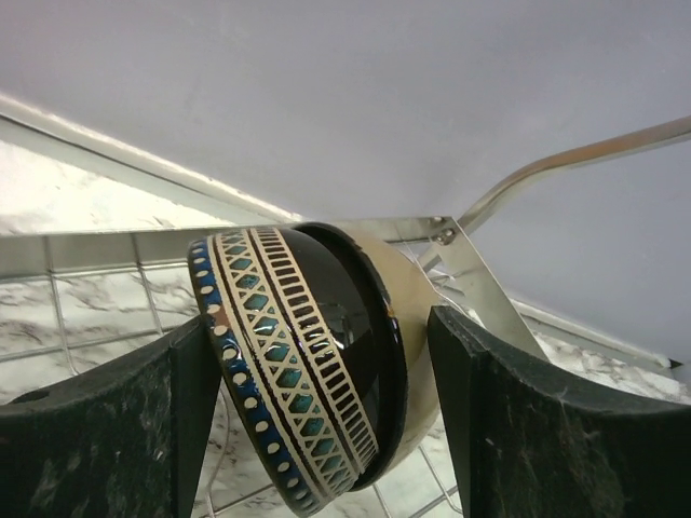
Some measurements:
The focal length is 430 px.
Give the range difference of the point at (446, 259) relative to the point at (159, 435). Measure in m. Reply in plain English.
The point at (446, 259) sits 0.25 m further back.

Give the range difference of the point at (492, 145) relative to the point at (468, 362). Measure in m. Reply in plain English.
The point at (492, 145) sits 0.22 m further back.

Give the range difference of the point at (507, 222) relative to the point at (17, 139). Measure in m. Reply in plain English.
The point at (507, 222) sits 0.11 m further back.

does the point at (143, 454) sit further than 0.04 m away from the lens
Yes

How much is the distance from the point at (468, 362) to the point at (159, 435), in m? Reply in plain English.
I get 0.07 m.

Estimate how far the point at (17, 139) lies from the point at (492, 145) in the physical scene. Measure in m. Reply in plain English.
My estimate is 0.33 m.

